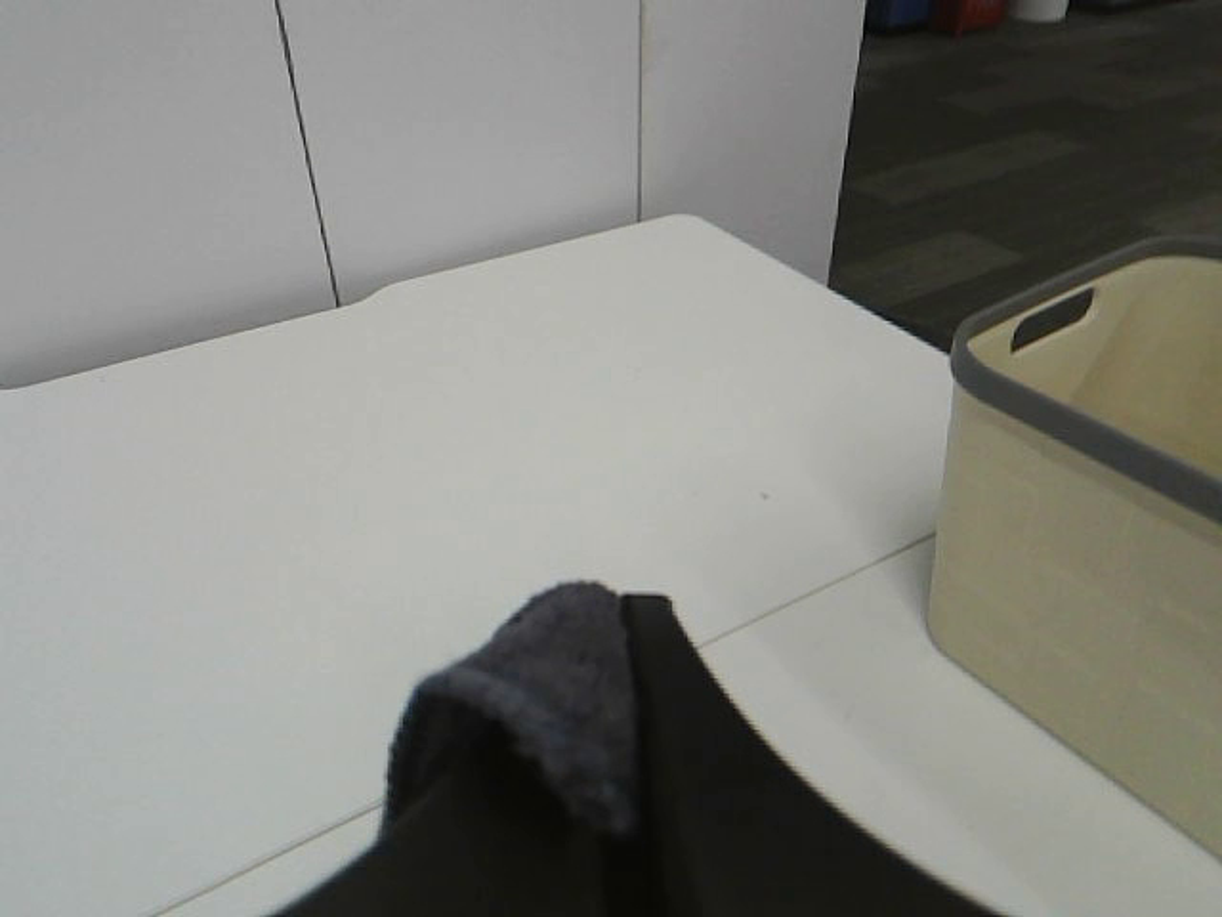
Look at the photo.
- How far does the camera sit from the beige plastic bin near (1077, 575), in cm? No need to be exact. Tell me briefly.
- Estimated at 47 cm.
